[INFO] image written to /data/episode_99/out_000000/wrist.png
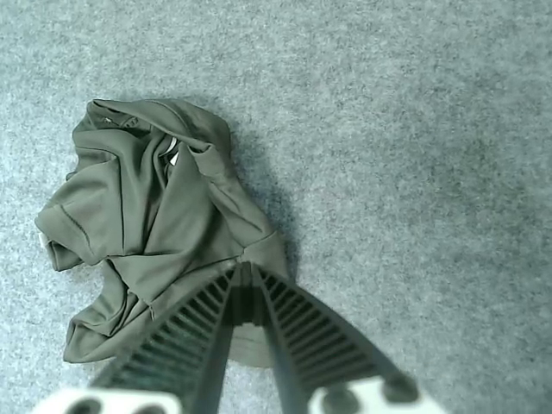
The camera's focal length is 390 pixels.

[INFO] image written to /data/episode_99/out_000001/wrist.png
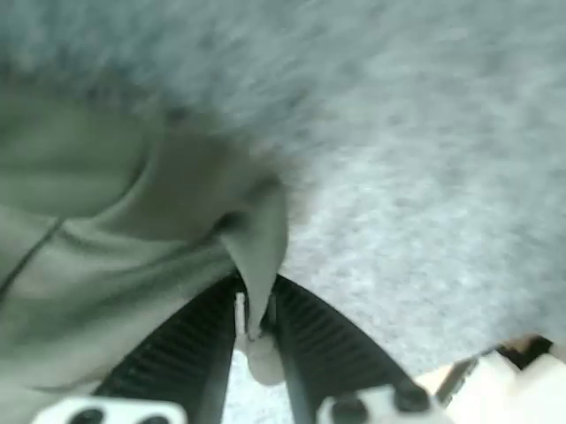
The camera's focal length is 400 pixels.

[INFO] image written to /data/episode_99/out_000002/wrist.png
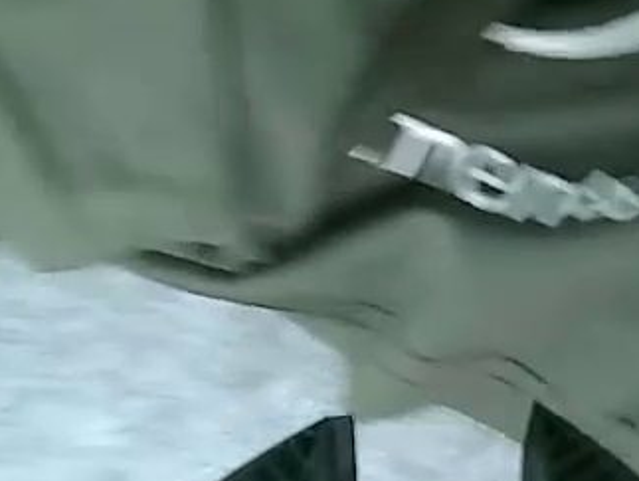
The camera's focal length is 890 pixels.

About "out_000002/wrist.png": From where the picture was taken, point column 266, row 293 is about 20.7 centimeters away.
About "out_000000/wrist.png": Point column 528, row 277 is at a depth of 26.5 centimeters.
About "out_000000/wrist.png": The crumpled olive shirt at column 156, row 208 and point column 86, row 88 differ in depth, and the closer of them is the crumpled olive shirt at column 156, row 208.
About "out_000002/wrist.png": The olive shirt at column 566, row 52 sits 18.1 centimeters from the camera.
